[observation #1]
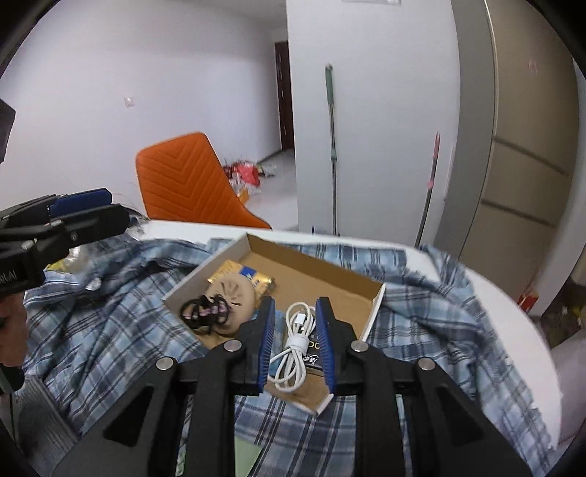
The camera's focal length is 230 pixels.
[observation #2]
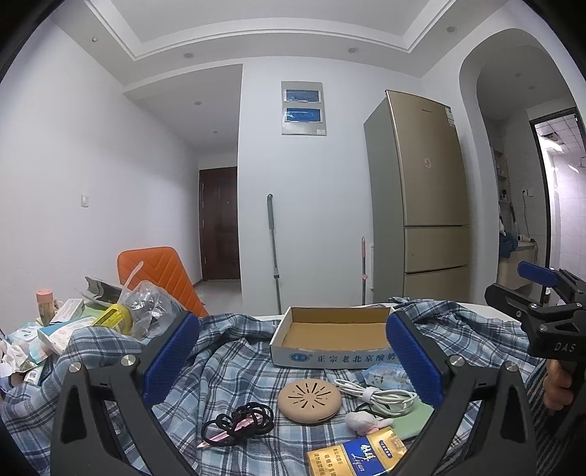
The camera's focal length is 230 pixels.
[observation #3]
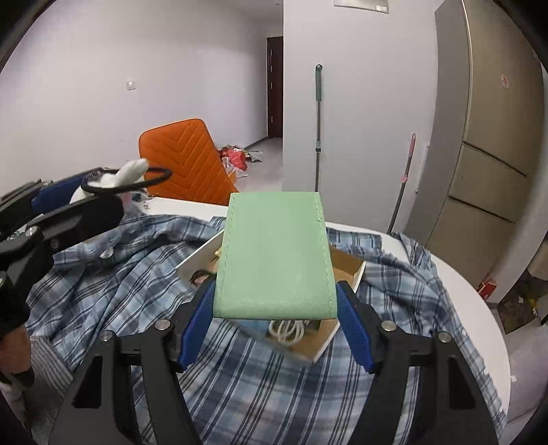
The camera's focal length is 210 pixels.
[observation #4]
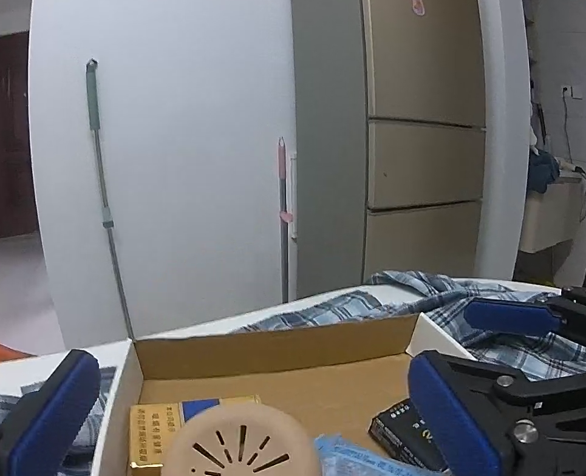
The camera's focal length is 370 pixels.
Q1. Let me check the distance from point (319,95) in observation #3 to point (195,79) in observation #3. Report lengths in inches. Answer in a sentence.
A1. A string stretched from point (319,95) in observation #3 to point (195,79) in observation #3 would measure 66.2 in.

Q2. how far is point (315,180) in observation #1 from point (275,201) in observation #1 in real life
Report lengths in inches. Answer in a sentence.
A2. The real-world distance between point (275,201) in observation #1 and point (315,180) in observation #1 is approximately 39.3 in.

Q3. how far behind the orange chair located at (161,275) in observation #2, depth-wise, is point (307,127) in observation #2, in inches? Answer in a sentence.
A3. Point (307,127) in observation #2 sits deeper in the scene than the orange chair located at (161,275) in observation #2, by 25.0 in.

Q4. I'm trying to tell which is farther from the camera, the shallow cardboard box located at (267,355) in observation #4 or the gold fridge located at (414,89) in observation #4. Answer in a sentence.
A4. Of the shallow cardboard box located at (267,355) in observation #4 and the gold fridge located at (414,89) in observation #4, the more remote from the camera is the gold fridge.

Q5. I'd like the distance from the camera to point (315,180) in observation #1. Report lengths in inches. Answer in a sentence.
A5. From the lens, point (315,180) in observation #1 is about 54.2 in away.

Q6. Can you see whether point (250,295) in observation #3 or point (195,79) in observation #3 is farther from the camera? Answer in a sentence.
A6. As for point (250,295) in observation #3 and point (195,79) in observation #3, the farther away is point (195,79) in observation #3.

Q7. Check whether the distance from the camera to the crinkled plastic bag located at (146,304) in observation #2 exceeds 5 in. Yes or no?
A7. Yes.

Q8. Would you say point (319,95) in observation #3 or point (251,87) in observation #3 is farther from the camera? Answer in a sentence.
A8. In terms of distance to the camera, between point (319,95) in observation #3 and point (251,87) in observation #3 the larger belongs to point (251,87) in observation #3.

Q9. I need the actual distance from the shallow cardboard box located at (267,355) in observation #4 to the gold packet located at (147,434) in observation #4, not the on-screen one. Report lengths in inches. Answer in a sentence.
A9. The direct distance between the shallow cardboard box located at (267,355) in observation #4 and the gold packet located at (147,434) in observation #4 works out to 4.6 in.

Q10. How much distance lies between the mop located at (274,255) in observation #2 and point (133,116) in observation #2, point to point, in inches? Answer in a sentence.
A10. The straight-line distance between the mop located at (274,255) in observation #2 and point (133,116) in observation #2 is 85.6 in.

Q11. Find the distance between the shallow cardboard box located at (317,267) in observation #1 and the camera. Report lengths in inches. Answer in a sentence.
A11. The shallow cardboard box located at (317,267) in observation #1 appears at a camera distance of 12.8 in.

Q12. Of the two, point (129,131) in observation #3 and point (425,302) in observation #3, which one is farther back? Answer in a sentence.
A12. From the camera's viewpoint, the farther of point (129,131) in observation #3 and point (425,302) in observation #3 is point (129,131) in observation #3.

